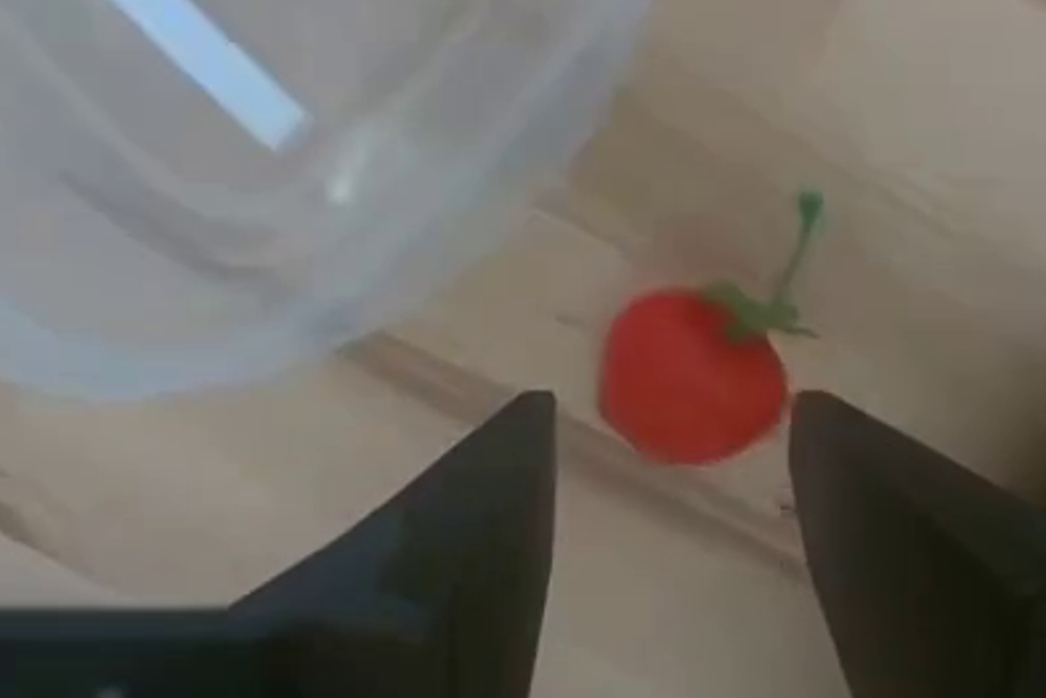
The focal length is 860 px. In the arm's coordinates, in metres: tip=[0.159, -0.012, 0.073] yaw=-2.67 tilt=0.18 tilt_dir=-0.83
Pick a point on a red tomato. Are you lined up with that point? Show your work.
Red tomato: at (694, 372)
Spot straight below the gripper: (669, 278)
Gap right in the image ≈ 0.004 m
Gap up in the image ≈ -0.016 m
Image right, in the arm's axes = (cos(yaw), sin(yaw)) = (cos(-2.67), sin(-2.67)) = (-0.891, -0.454)
Image up, in the arm's axes = (-sin(yaw), cos(yaw)) = (0.454, -0.891)
Move = gap right × image right + gap up × image up = 0.004 × (-0.891, -0.454) + (-0.016) × (0.454, -0.891) = (-0.011, 0.012) m
New position = tip + move = (0.159, -0.012) + (-0.011, 0.012) = (0.148, 0.000) m
Length of the move = √((-0.011)² + 0.012²) = 0.016 m
Lined up (within 0.02 m)? 0.016 < 0.02, so yes
